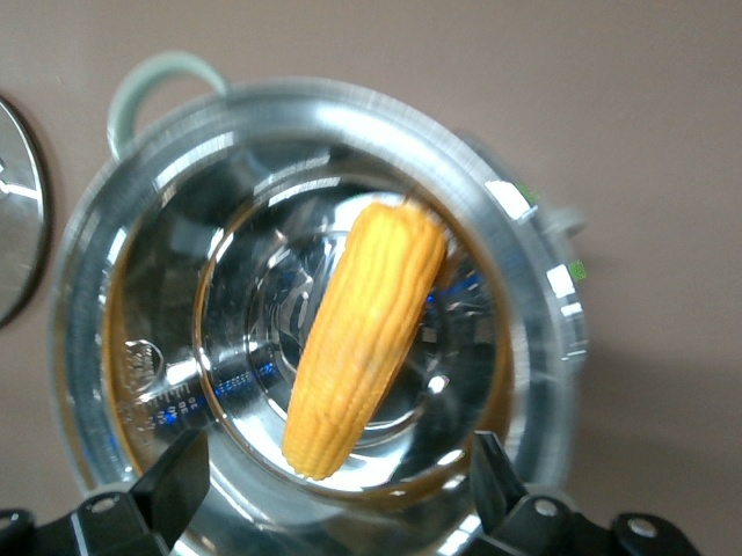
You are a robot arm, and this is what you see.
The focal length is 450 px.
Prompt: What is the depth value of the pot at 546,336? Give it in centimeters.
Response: 15.9

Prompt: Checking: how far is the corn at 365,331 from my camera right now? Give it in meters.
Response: 0.201

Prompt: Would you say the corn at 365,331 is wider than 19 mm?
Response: Yes

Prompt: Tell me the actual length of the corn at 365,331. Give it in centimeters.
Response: 14.9

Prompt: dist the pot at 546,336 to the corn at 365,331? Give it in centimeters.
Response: 7.7

